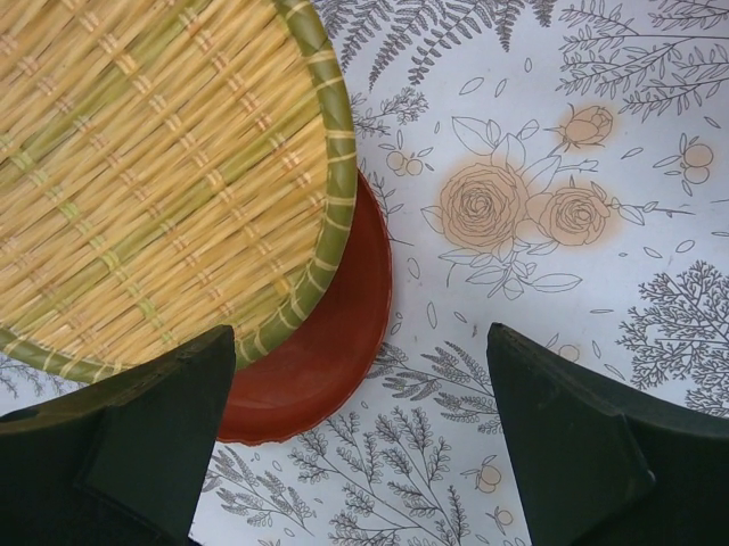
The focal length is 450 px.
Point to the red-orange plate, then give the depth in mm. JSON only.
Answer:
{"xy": [330, 353], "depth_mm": 233}

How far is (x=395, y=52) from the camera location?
0.730 feet

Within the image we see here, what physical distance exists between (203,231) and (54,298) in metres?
0.068

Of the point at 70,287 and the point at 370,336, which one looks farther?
the point at 370,336

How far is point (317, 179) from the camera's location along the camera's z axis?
0.491 feet

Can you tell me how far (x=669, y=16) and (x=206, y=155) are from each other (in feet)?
0.643

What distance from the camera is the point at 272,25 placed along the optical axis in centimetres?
13.3

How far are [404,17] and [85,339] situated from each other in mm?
208

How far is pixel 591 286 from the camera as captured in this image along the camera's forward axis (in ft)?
0.642

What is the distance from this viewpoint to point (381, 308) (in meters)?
0.221

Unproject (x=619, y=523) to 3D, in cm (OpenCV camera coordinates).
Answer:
(4.2, 4.0, 7.2)

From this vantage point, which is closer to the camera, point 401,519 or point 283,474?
point 401,519

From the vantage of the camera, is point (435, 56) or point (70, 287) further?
point (435, 56)

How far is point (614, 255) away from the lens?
0.193 meters

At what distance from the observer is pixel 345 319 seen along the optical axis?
230mm

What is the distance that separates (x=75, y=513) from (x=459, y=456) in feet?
0.589

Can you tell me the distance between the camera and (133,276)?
171mm

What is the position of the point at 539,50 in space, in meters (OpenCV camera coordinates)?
(0.079, -0.103, 0.201)
